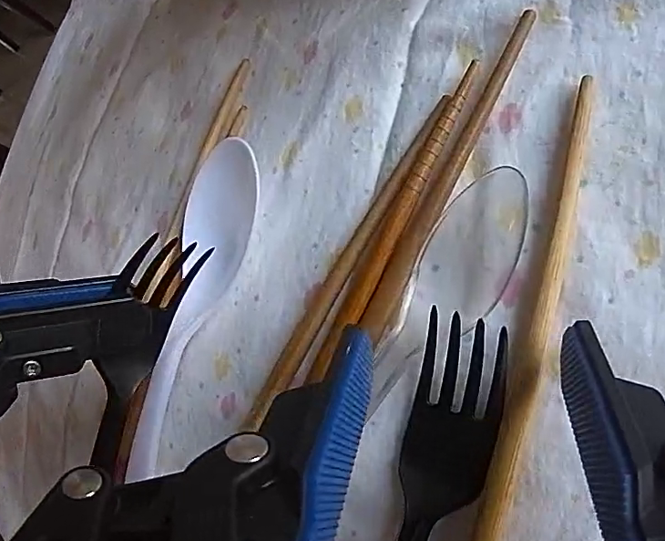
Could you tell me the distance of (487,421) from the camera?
13.5 cm

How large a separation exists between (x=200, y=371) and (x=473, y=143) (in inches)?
4.73

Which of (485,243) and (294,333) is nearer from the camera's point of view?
(485,243)

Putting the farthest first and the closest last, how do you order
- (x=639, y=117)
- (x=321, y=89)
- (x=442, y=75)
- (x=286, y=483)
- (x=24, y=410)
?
(x=24, y=410) → (x=321, y=89) → (x=442, y=75) → (x=639, y=117) → (x=286, y=483)

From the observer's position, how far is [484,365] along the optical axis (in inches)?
5.54

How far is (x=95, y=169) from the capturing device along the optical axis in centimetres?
26.2

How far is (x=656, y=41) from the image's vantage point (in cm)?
12.9

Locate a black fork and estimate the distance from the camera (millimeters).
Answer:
(440, 449), 141 millimeters

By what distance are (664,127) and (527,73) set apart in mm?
44

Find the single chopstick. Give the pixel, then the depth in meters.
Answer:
(536, 353), 0.132 meters

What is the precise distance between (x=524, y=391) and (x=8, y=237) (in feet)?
1.02

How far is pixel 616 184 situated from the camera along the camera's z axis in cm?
13.0

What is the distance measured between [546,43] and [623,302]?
0.08m

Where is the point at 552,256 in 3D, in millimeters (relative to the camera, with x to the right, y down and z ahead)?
(54, -3, 132)

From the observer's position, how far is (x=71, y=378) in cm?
24.0

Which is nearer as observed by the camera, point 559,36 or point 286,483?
point 286,483

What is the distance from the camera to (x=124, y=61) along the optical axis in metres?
0.28

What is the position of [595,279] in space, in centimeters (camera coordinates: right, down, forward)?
(6.5, 0.3, 12.9)

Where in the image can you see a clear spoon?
[476, 244]

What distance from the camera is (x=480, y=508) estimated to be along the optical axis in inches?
5.17
